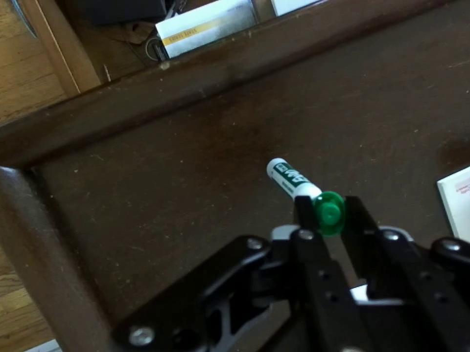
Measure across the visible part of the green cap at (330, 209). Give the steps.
Physical size: about 2.0 cm
Edge pixels: (326, 191), (336, 234)
Apparent size = sqrt((336 - 326)^2 + (234 - 191)^2) = 44 px
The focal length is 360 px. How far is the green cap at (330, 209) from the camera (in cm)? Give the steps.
Distance = focal length * physical size / apparent size = 360 * 2.0 / 44 = 16.4 cm
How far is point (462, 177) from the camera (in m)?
0.314
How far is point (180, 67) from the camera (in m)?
0.250
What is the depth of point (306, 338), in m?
0.083
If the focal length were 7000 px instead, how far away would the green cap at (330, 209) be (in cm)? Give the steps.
Distance = focal length * physical size / apparent size = 7000 * 2.0 / 44 = 318.2 cm
